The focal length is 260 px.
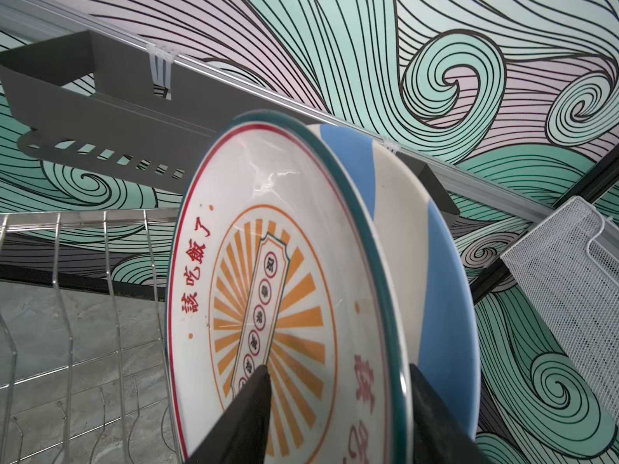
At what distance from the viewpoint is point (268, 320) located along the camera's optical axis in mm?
142

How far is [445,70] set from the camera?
0.319 metres

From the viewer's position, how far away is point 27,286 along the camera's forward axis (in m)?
0.465

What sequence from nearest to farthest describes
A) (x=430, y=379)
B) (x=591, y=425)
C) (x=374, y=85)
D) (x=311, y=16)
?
(x=430, y=379)
(x=311, y=16)
(x=374, y=85)
(x=591, y=425)

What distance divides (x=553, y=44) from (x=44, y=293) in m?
0.811

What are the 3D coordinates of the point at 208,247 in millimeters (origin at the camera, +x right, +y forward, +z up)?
(-66, 184, -10)

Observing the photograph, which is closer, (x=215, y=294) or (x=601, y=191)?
(x=215, y=294)

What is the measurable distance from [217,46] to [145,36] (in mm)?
73

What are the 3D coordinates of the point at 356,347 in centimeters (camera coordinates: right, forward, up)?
(1.6, 8.8, -3.6)

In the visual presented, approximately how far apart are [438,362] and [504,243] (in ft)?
1.877

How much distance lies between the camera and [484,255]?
21.38 inches

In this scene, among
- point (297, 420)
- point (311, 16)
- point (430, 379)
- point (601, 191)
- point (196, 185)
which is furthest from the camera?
point (601, 191)

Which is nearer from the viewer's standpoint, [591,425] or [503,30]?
[503,30]

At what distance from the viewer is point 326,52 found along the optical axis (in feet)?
1.012

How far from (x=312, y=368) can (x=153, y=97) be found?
1.046 ft

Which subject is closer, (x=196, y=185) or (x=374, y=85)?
(x=196, y=185)

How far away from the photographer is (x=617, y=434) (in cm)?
34.3

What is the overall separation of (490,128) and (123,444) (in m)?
0.644

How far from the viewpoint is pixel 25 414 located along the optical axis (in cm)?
36.5

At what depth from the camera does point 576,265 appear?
35.6 cm

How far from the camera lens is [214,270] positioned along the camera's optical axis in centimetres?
18.2

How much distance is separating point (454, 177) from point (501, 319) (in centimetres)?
36.2

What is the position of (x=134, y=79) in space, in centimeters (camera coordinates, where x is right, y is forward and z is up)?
(-18.2, 29.2, 14.9)
